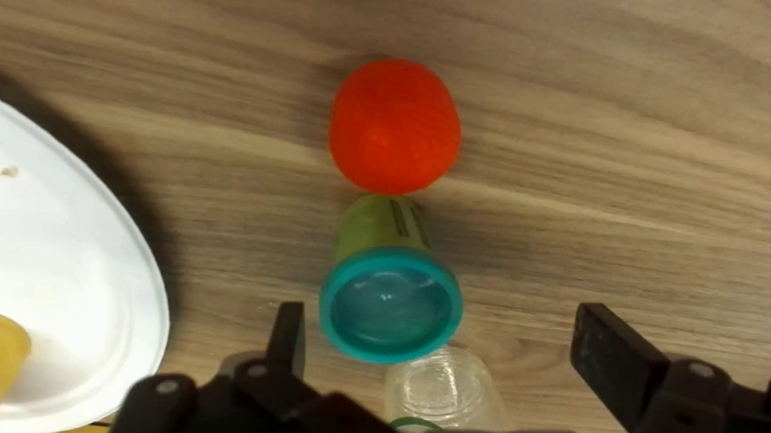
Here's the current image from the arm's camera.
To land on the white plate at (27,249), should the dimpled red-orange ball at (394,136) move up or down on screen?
down
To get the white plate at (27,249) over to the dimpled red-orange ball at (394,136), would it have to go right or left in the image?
right
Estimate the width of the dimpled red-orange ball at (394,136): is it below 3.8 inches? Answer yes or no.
yes
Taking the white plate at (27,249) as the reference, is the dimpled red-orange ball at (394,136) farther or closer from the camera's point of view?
closer
